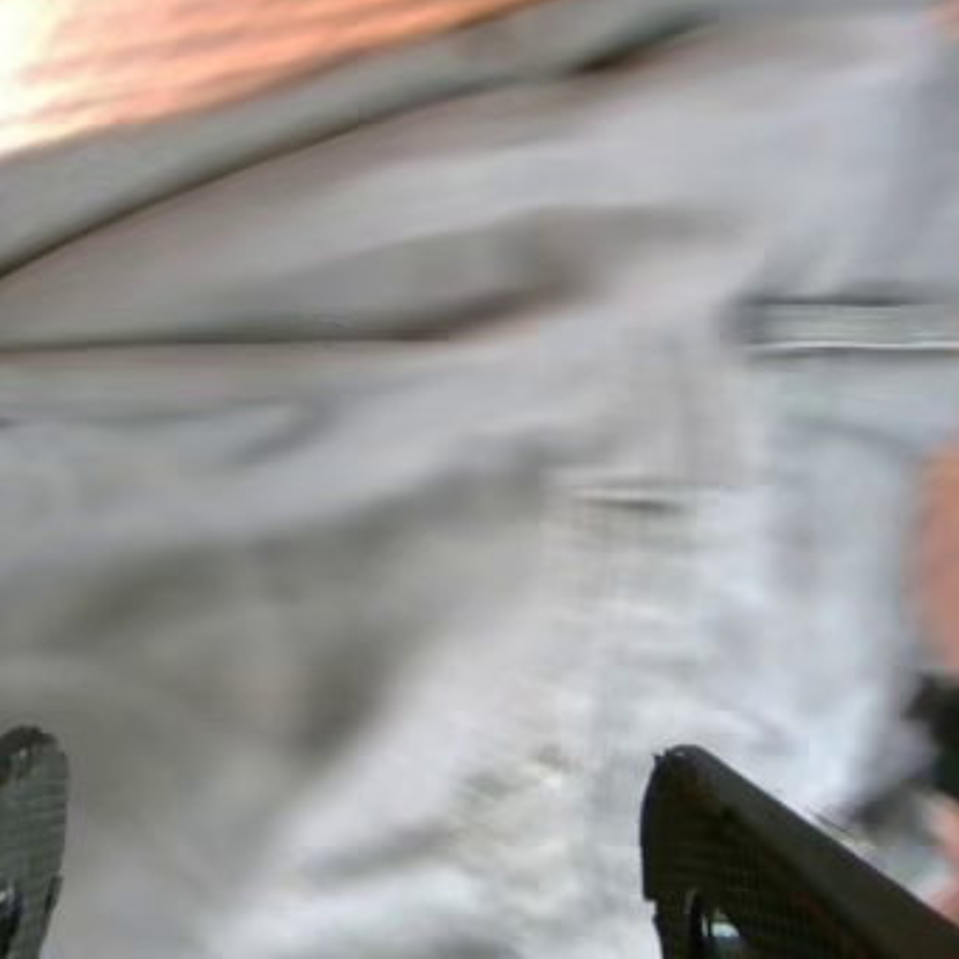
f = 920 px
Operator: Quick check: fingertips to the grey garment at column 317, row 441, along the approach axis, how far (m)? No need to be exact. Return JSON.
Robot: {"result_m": 0.07}
